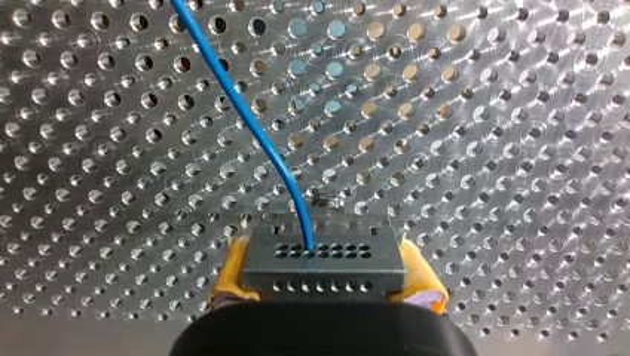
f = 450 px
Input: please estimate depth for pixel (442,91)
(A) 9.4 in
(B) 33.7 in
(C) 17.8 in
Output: A
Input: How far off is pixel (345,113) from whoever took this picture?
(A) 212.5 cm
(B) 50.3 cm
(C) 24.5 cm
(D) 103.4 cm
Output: C
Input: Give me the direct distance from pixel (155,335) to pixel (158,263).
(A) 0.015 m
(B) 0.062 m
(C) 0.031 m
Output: B
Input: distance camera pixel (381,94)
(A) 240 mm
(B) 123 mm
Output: A
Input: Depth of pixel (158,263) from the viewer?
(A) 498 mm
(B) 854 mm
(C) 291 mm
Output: C
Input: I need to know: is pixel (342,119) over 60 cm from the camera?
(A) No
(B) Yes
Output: A
